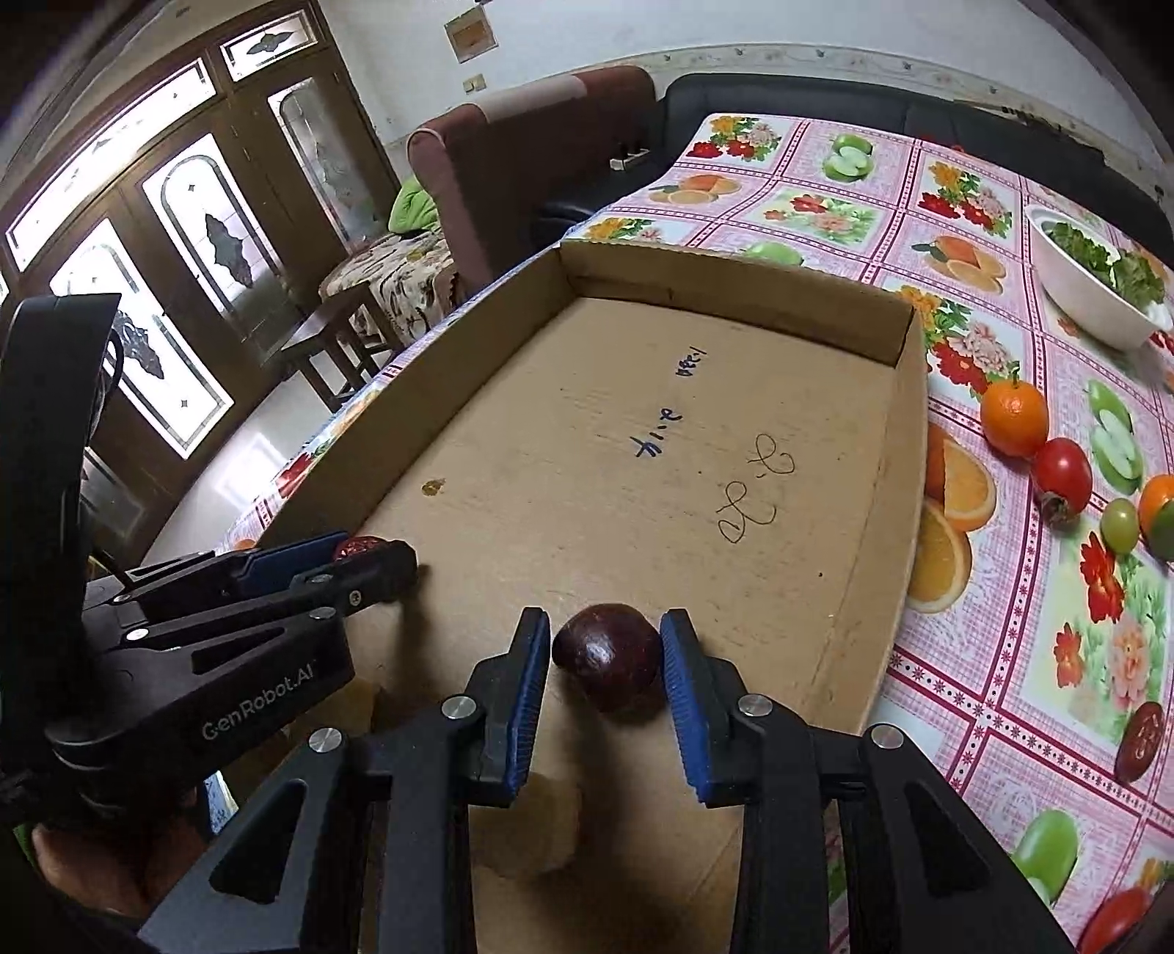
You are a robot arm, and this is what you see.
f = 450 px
Which direction, right or left, gets the small dark red fruit at x=609, y=647 over to the orange at x=943, y=561?
Answer:
right
Is the small dark red fruit at x=609, y=647 less than 5 centimetres wide? Return a boolean.
Answer:
true
